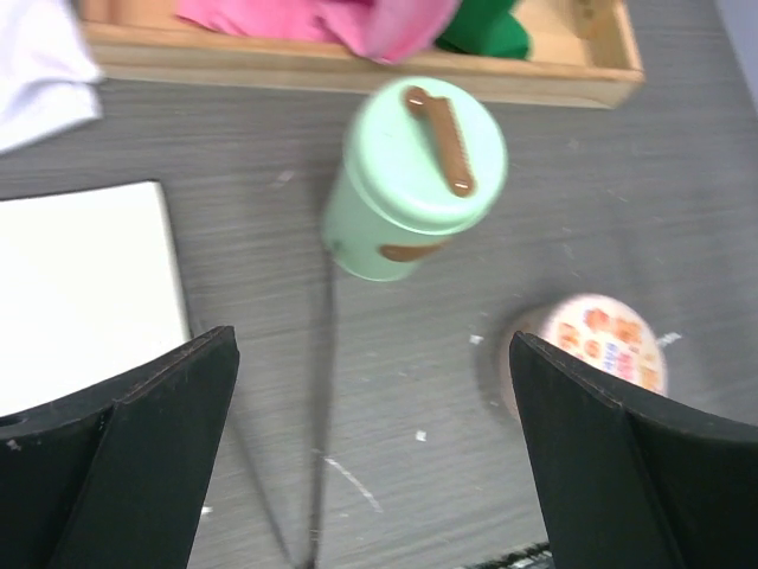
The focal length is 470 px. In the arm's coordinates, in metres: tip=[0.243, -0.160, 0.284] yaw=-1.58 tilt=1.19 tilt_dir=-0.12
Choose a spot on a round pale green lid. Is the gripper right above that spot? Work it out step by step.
Round pale green lid: at (404, 184)
Spot straight below the gripper: (293, 394)
Error right in the picture ≈ 0.046 m
Error up in the picture ≈ 0.118 m
Picture right, in the arm's axes = (cos(yaw), sin(yaw)) = (cos(-1.58), sin(-1.58)) = (-0.009, -1.000)
Picture up, in the arm's axes = (-sin(yaw), cos(yaw)) = (1.000, -0.009)
Move = error right · picture right + error up · picture up = 0.046 · (-0.009, -1.000) + 0.118 · (1.000, -0.009) = (0.118, -0.047) m
New position = tip + move = (0.243, -0.160) + (0.118, -0.047) = (0.361, -0.207) m
Distance to move = √(0.118² + (-0.047)²) = 0.127 m
Lined up (within 0.02 m)? 0.127 ≥ 0.02, so no
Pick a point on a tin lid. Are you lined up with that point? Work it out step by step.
Tin lid: at (593, 326)
Spot straight below the gripper: (293, 394)
Error right in the picture ≈ 0.251 m
Error up in the picture ≈ 0.059 m
Picture right, in the arm's axes = (cos(yaw), sin(yaw)) = (cos(-1.58), sin(-1.58)) = (-0.009, -1.000)
Picture up, in the arm's axes = (-sin(yaw), cos(yaw)) = (1.000, -0.009)
Move = error right · picture right + error up · picture up = 0.251 · (-0.009, -1.000) + 0.059 · (1.000, -0.009) = (0.057, -0.252) m
New position = tip + move = (0.243, -0.160) + (0.057, -0.252) = (0.300, -0.412) m
Distance to move = √(0.057² + (-0.252)²) = 0.258 m
Lined up (within 0.02 m)? 0.258 ≥ 0.02, so no
